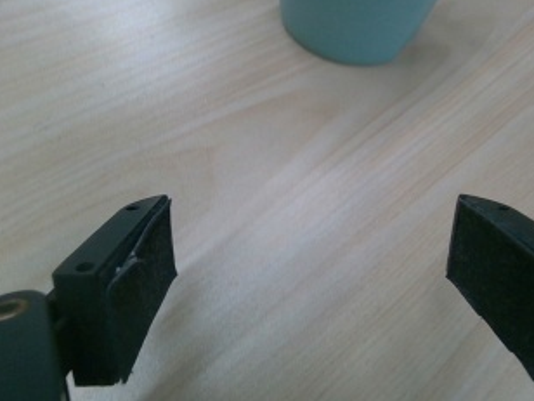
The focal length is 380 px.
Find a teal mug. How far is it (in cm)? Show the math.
Location: (354, 23)
Endpoints: (285, 24), (420, 24)
Apparent size = 420 - 285 = 135 px
True size ≈ 6.1 cm
Depth = focal length × true size / apparent size = 380 × 6.1 / 135 = 17.2 cm
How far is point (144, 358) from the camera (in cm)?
11.1
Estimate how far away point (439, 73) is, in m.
0.181
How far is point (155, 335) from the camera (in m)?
0.114
